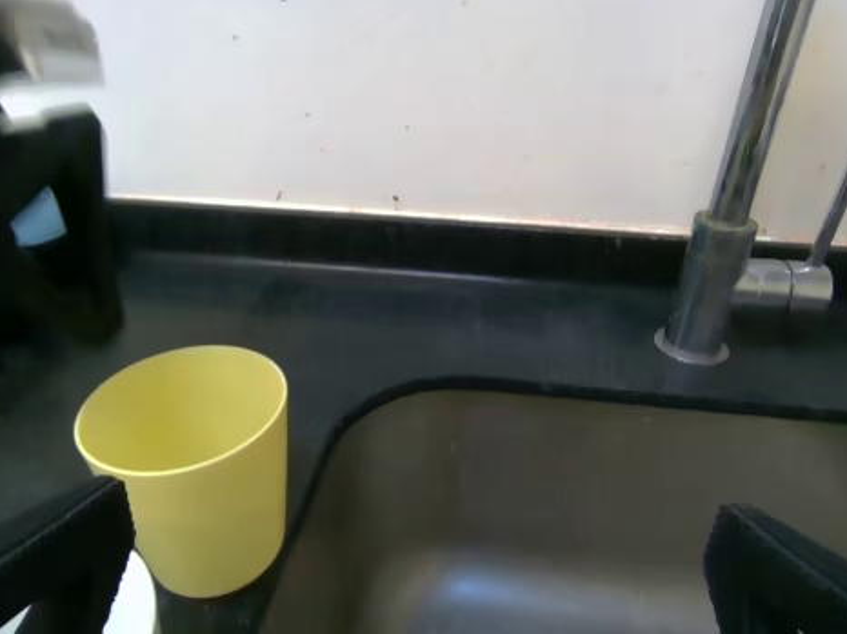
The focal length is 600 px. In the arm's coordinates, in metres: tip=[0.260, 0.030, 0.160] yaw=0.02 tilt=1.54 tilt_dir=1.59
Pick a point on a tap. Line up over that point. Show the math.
Tap: pixel (740, 182)
Spot straight below the gripper: below the picture
Offset right in the picture ≈ 0.185 m
Offset up in the picture ≈ 0.278 m
Picture right, in the arm's axes = (cos(yaw), sin(yaw)) = (cos(0.02), sin(0.02)) = (1.000, 0.020)
Picture up, in the arm's axes = (-sin(yaw), cos(yaw)) = (-0.020, 1.000)
Move = offset right × picture right + offset up × picture up = 0.185 × (1.000, 0.020) + 0.278 × (-0.020, 1.000) = (0.179, 0.282) m
New position = tip + move = (0.260, 0.030) + (0.179, 0.282) = (0.439, 0.312) m
Length of the move = √(0.179² + 0.282²) = 0.334 m
Lined up to begin with (within 0.02 m)? 0.334 ≥ 0.02, so no
